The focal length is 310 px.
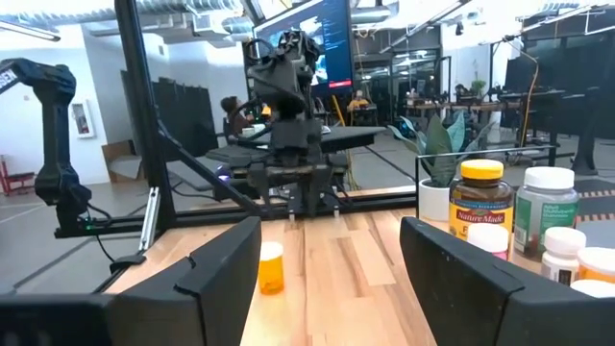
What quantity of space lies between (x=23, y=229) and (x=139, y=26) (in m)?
3.938

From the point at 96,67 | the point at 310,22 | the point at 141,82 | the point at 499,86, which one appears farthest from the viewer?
the point at 96,67

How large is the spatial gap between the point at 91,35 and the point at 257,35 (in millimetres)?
4675

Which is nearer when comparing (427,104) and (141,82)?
(141,82)

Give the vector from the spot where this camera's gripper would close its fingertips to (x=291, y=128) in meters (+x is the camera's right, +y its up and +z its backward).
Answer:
(-0.031, 0.086, -0.339)

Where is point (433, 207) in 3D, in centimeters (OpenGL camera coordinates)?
(27.8, -6.9, -67.8)

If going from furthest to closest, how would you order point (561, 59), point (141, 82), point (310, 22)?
point (561, 59) > point (310, 22) > point (141, 82)

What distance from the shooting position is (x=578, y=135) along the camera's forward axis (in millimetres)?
3354

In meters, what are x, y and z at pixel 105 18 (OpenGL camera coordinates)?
(-2.944, 2.295, -4.539)

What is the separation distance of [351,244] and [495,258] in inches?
21.35

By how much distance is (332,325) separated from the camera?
1.277 feet

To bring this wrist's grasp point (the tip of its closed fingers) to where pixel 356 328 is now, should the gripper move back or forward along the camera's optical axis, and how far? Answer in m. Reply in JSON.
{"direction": "forward", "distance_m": 0.271}

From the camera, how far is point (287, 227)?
71.8 cm

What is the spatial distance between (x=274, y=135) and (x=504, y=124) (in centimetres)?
438.2

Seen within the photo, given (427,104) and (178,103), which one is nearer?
(178,103)

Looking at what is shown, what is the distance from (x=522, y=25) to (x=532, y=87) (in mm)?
1147

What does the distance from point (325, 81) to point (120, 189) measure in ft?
14.330

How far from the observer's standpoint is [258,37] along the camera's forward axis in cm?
142.3

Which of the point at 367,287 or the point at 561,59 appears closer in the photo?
the point at 367,287

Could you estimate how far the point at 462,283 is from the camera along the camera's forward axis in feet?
0.237

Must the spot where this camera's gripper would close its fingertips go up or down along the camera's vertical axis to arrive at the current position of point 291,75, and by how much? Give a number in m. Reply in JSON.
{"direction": "up", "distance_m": 0.158}

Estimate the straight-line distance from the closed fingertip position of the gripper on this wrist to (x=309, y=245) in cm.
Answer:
51.7

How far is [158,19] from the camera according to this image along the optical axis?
4.842 m

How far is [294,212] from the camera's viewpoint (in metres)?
0.762

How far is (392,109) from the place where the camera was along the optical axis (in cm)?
523.7

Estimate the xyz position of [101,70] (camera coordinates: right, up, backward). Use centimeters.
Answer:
(-318.3, 162.7, -481.9)

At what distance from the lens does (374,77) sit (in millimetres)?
5157
